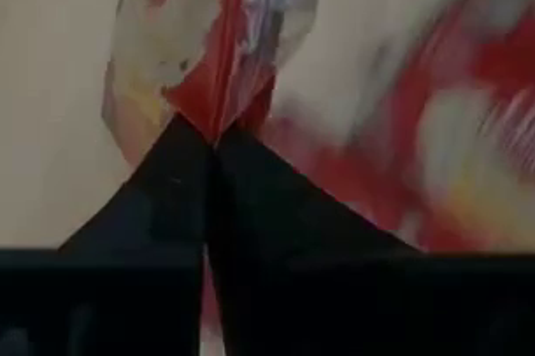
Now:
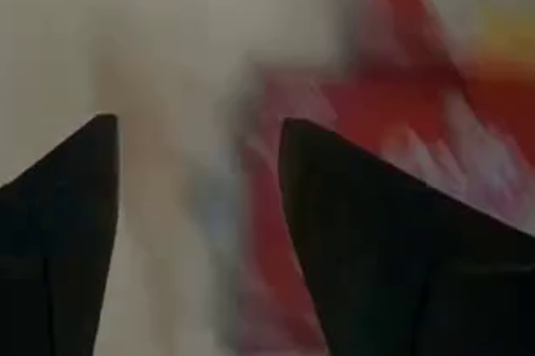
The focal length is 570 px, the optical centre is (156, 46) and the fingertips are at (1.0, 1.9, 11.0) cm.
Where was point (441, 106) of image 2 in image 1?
[395, 213]
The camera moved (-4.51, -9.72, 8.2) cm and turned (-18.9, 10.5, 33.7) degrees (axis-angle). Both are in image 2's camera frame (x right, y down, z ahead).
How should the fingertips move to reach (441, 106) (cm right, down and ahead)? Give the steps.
In image 1: (395, 213)
Lens distortion: small
Corrected for the turn = (395, 213) rotated by (18.9, -10.5, -33.7) degrees = (279, -94)
Shift in y = -94 - 106 = -200 px
Pixels from centre = -94 - 46 = -140 px
Depth = (focal length * move down - pixels from centre * move ahead) / shift = (570 * (-9.72) - (-140) * 8.2) / (-200) = (-5540.4 - (-1148)) / (-200) = -4392.4 / (-200) = 22.0 cm
Right of the camera = (x - centre x) * depth / focal length = (441 - 156) * 22.0 / 570 = 11.0 cm
Down from the camera = (y - centre y) * depth / focal length = (106 - 46) * 22.0 / 570 = 2.3 cm
Offset = (right, down, depth) - fingertips = (11.0, 2.3, 22.0) - (1.0, 1.9, 11.0) = (10.0, 0.4, 11.0) cm
If I closed now, would that point be between the fingertips? no
